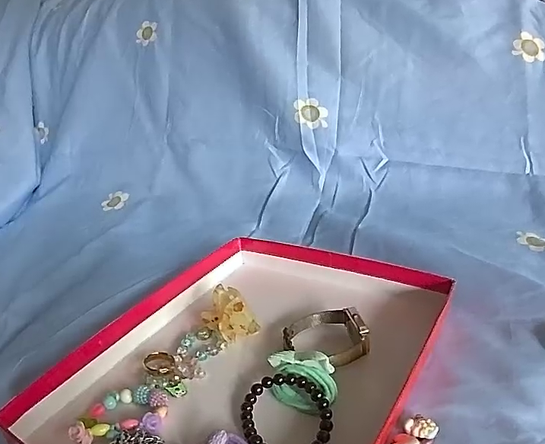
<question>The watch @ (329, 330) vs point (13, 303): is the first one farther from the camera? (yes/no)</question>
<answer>No</answer>
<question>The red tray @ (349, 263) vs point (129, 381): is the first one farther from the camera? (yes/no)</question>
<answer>Yes</answer>
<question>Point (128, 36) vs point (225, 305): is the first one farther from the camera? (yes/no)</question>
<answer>Yes</answer>
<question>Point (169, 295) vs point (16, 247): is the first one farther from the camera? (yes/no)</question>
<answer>No</answer>
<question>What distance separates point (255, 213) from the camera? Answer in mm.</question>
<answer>It's about 605 mm away.</answer>
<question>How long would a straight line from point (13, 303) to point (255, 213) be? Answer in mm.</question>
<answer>roughly 319 mm</answer>
